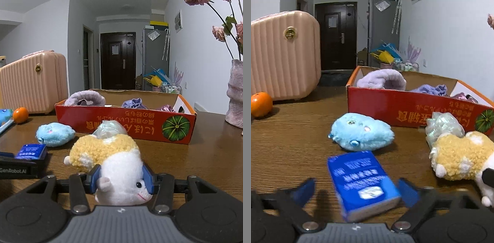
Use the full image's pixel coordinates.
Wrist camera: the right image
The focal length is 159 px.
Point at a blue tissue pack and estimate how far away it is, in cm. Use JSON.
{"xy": [363, 185], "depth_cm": 14.4}
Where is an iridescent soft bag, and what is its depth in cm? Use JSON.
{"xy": [442, 125], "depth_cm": 20.4}
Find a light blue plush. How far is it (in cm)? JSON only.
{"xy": [361, 135], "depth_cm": 20.2}
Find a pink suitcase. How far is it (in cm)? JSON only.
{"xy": [269, 57], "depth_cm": 29.5}
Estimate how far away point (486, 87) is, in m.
0.68
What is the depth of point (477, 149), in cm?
14.3
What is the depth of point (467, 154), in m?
0.14
